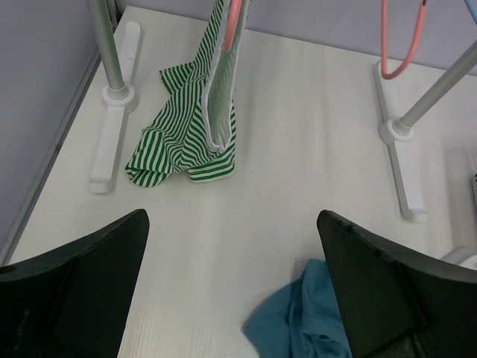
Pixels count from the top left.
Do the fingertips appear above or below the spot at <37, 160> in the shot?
Below.
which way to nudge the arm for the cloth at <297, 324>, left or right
Right.
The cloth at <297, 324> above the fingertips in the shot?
No.
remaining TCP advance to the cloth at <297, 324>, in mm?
18 mm.
